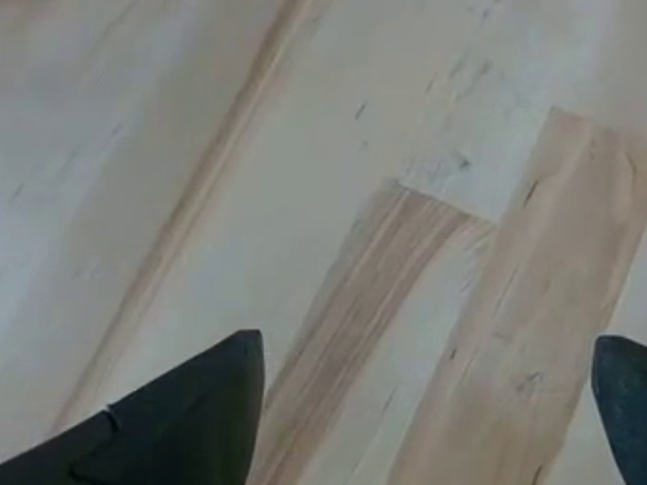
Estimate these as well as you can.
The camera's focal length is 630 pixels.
<question>For this image, determine the depth of pixel (567, 285). Round it.</question>
<answer>~8 inches</answer>
<question>How far is it from pixel (183, 320) over to pixel (343, 99)? Round it.</question>
<answer>~4 inches</answer>
<question>Check which of pixel (559, 474) and pixel (343, 99) is farther from the camera.</question>
<answer>Pixel (343, 99)</answer>
<question>For this image, is pixel (153, 118) less than 20 inches away from the camera? Answer yes or no.</question>
<answer>Yes</answer>
<question>Estimate the camera's range to pixel (183, 320). Round it.</question>
<answer>~8 inches</answer>
